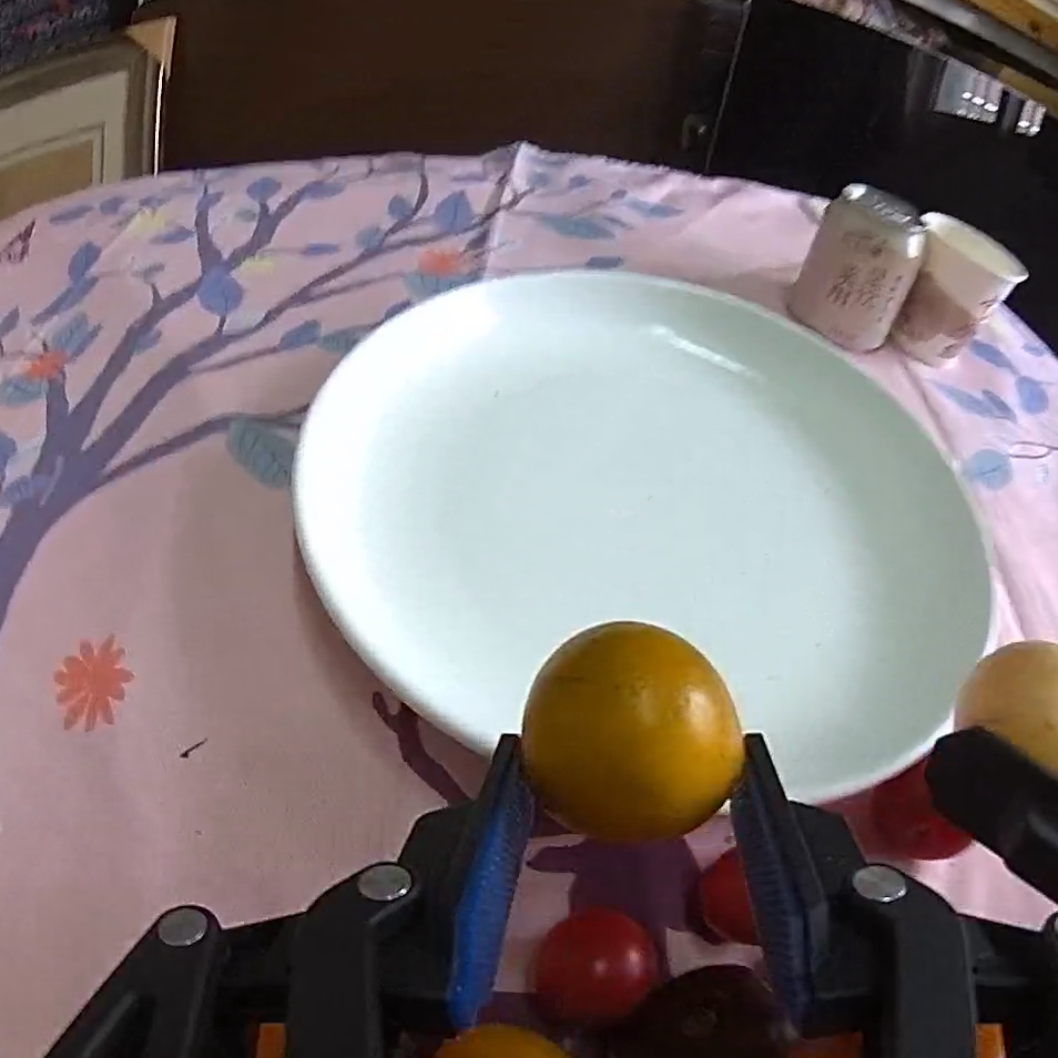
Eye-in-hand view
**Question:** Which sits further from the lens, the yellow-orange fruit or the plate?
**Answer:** plate

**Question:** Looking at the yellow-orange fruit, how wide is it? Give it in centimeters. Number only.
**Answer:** 3.5

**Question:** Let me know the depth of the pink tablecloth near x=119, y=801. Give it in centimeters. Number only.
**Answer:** 14.9

